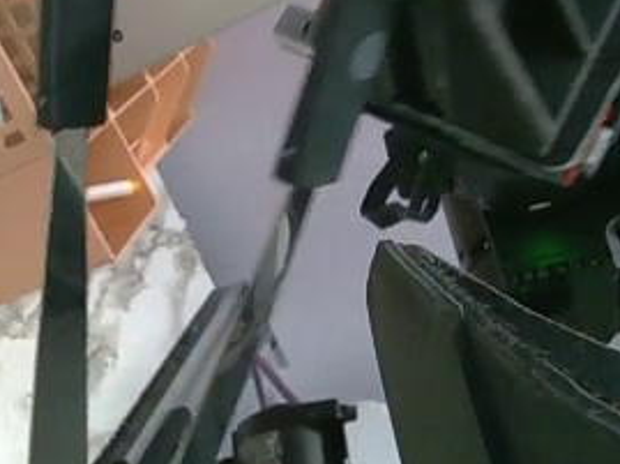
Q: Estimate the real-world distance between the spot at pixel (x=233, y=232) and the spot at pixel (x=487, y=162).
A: 655 millimetres
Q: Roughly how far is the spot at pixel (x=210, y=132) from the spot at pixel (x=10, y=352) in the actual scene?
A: 347 millimetres
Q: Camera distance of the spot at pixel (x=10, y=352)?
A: 517 millimetres
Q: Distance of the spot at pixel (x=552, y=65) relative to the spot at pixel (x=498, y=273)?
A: 141 millimetres
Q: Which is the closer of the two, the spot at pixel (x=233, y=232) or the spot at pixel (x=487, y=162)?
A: The spot at pixel (x=487, y=162)
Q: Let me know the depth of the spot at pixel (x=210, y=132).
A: 813 millimetres
